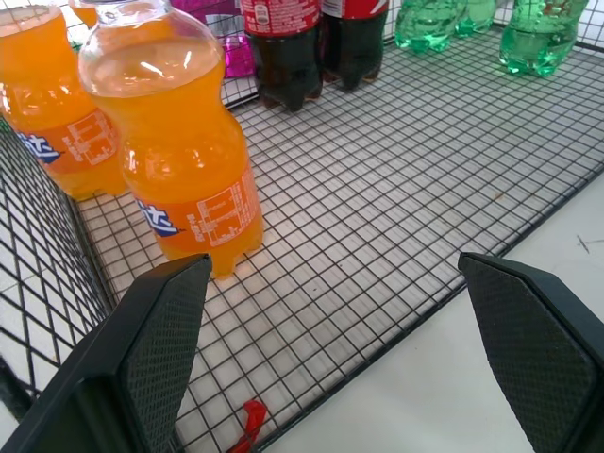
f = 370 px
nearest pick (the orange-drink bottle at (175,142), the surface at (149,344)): surface at (149,344)
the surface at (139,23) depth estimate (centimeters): 14
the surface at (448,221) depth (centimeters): 25
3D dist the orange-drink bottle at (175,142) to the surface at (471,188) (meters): 0.20
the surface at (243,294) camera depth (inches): 9
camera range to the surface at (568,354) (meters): 0.06
